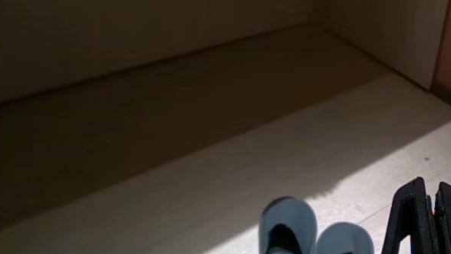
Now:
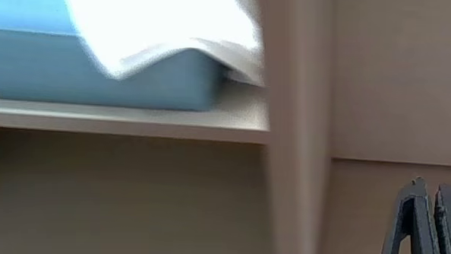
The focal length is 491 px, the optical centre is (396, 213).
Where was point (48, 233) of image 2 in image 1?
out of view
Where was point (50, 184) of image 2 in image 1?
out of view
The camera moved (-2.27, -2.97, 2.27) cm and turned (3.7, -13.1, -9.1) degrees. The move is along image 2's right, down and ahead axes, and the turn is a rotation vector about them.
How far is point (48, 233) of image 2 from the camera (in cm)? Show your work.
Same point in image 1: out of view, so can't triangulate
Depth by eye ≈ 85.7 cm
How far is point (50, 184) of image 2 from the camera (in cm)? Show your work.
Same point in image 1: out of view, so can't triangulate
Depth by eye ≈ 94.1 cm
